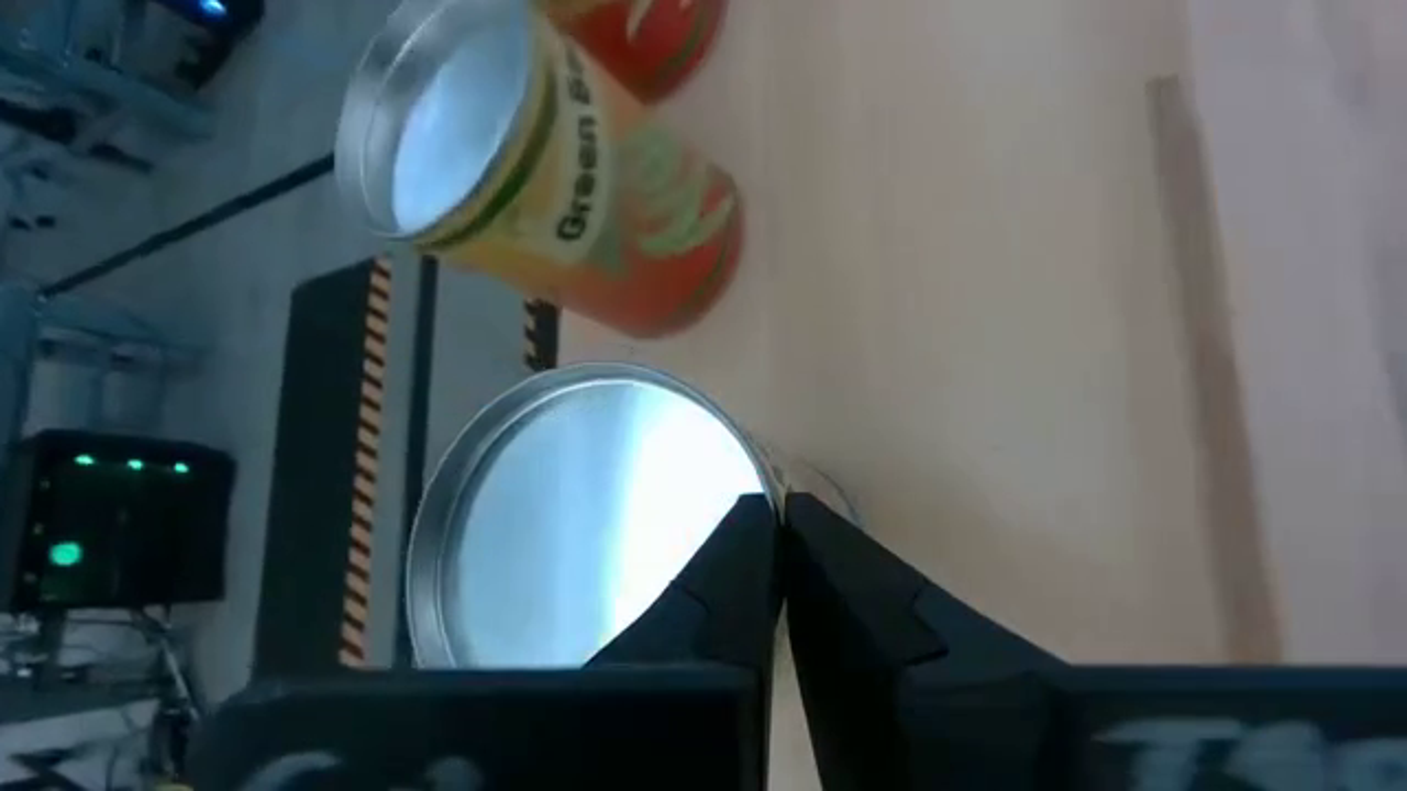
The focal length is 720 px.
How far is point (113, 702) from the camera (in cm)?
222.1
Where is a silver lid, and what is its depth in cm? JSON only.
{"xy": [442, 75], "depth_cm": 17.3}
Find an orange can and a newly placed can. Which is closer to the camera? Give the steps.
Orange can: at (647, 36), depth ≈ 23.8 cm
Newly placed can: at (511, 165), depth ≈ 15.9 cm
Depths: 15.9 < 23.8
Closer to the camera: newly placed can
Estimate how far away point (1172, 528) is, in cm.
15.9
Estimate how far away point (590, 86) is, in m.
0.17
